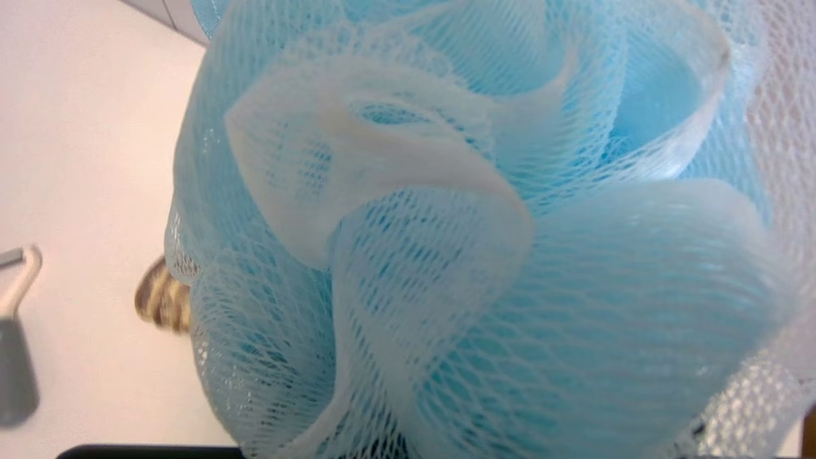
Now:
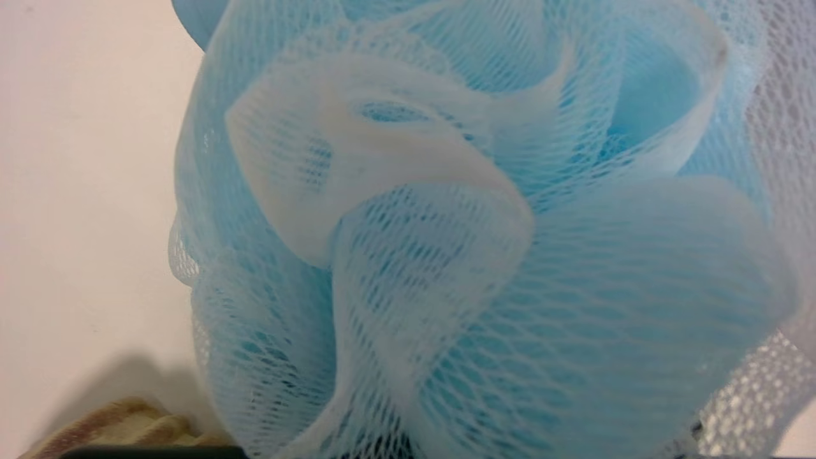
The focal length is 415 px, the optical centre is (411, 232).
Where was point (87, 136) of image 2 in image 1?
[142, 179]
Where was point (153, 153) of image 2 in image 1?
[170, 180]
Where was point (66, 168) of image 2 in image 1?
[137, 192]
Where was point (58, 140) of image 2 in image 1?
[132, 182]
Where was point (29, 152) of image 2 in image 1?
[122, 189]
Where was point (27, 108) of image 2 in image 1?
[117, 173]
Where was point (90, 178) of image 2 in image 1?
[147, 194]
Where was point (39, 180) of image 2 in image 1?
[128, 198]
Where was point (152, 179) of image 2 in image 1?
[171, 190]
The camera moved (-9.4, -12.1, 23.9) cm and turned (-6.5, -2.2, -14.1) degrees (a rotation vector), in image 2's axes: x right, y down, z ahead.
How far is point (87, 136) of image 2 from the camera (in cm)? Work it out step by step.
In image 1: (142, 179)
Lens distortion: small
Without the rotation = (142, 179) rotated by (6.5, 2.2, 14.1) degrees = (183, 69)
Disparity in x = 183 - 87 = 96 px
Pixels from centre = 183 - 411 = -228 px
Depth = (focal length · move right - pixels from centre · move ahead) / disparity = (415 · (-9.4) - (-228) · 23.9) / 96 = (-3901 - (-5449.2)) / 96 = 1548.2 / 96 = 16.1 cm
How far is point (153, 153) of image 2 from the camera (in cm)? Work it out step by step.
In image 1: (170, 180)
Lens distortion: small
Without the rotation = (170, 180) rotated by (6.5, 2.2, 14.1) degrees = (210, 77)
Disparity in y = 77 - 153 = -76 px
Pixels from centre = 77 - 232 = -155 px
Depth = (focal length · move down - pixels from centre · move ahead) / disparity = (415 · (-12.1) - (-155) · 23.9) / (-76) = (-5021.5 - (-3704.5)) / (-76) = -1317 / (-76) = 17.3 cm
